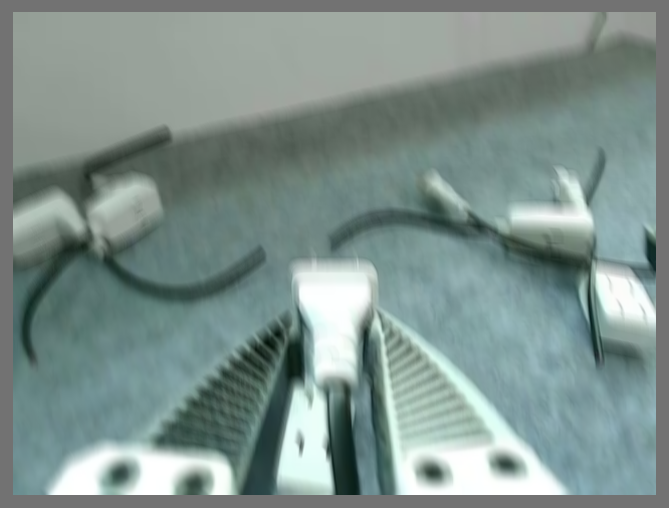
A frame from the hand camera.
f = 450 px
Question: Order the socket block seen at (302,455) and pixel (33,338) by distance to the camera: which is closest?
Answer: The socket block seen at (302,455) is closer to the camera.

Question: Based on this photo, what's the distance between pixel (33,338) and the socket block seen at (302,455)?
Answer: Looks like 0.175 meters.

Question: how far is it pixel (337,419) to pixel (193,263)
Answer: Close to 0.222 meters.

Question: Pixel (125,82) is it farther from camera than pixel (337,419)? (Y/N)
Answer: Y

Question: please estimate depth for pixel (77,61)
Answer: Its depth is about 0.365 meters.

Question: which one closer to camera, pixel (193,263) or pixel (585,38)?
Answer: That would be pixel (193,263).

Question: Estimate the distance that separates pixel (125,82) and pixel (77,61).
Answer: Just about 0.037 meters.

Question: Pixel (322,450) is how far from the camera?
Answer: Approximately 0.199 meters.

